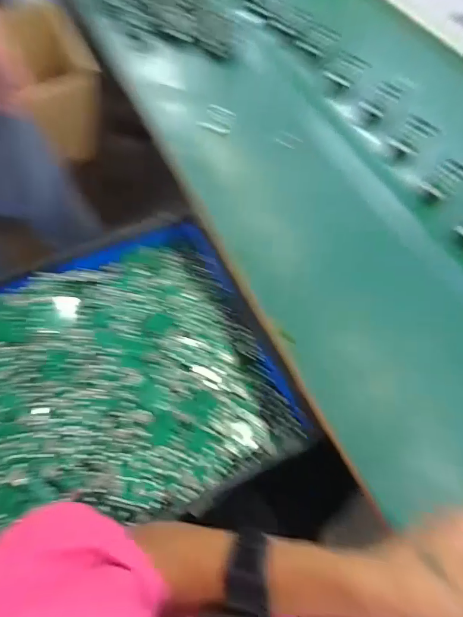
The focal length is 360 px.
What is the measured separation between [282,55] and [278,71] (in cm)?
4.4

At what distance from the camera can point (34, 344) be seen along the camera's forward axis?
1.850 ft

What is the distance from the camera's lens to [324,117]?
69.6 cm

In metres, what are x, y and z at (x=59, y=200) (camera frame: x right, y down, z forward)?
(-0.432, -0.270, 0.882)

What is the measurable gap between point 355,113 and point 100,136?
64.7cm

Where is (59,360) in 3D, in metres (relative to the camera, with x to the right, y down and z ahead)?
(-0.273, 0.083, 0.561)

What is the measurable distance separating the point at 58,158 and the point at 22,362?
580 millimetres

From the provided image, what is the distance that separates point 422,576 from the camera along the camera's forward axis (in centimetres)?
25.4

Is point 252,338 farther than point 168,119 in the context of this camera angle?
No

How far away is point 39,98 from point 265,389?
2.718ft

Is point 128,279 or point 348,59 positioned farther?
point 348,59

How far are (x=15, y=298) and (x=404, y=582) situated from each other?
612 mm

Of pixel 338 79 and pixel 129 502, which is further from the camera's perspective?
pixel 338 79

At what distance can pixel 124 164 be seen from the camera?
3.237 ft

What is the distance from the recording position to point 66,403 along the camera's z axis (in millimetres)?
516

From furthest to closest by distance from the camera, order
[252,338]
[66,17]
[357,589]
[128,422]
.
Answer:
1. [66,17]
2. [252,338]
3. [128,422]
4. [357,589]

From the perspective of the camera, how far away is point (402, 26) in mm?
848

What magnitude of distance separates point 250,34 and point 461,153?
1.687 ft

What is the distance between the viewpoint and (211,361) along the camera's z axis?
22.23 inches

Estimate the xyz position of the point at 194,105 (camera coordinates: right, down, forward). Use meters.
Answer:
(-0.080, -0.429, 0.751)

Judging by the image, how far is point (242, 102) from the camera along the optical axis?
0.721m

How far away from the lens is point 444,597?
0.251m

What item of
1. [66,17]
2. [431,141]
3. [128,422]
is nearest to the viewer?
[128,422]
